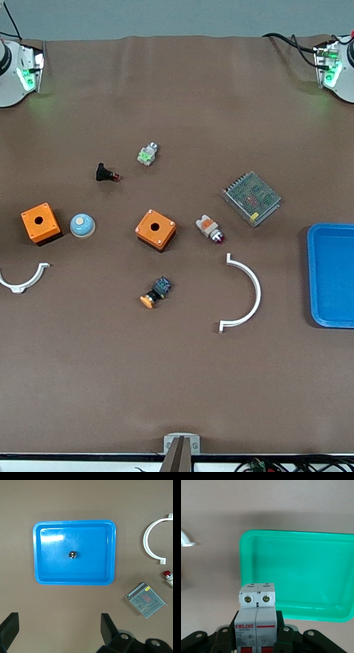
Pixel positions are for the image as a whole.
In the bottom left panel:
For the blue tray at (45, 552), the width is 331 mm.
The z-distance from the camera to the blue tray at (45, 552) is 606 mm.
